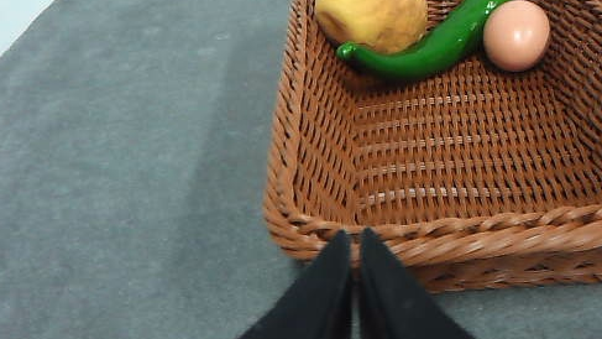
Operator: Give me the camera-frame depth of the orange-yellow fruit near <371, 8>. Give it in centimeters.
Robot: 34.9 centimeters from the camera.
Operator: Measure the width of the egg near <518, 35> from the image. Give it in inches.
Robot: About 1.6 inches.
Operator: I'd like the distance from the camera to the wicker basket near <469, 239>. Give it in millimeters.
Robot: About 196 millimeters.
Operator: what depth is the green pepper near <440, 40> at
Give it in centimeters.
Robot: It's 38.1 centimeters away.
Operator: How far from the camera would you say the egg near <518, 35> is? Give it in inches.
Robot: 14.2 inches from the camera.
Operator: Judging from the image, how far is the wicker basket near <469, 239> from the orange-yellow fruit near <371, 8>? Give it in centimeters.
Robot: Close to 19.0 centimeters.
